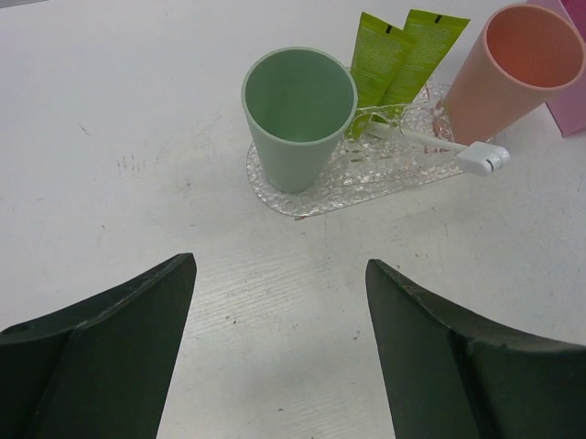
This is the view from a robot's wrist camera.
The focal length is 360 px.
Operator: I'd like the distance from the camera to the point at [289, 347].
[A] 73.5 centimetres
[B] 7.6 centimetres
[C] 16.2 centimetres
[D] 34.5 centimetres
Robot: [D]
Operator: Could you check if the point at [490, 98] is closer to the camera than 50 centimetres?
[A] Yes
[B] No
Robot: [A]
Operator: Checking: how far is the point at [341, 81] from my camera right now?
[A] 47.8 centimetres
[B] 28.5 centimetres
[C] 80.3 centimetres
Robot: [B]
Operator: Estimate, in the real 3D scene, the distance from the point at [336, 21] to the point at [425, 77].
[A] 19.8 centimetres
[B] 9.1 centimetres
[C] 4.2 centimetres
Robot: [A]
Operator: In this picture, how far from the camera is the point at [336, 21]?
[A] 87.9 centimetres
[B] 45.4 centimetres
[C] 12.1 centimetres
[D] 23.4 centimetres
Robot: [B]
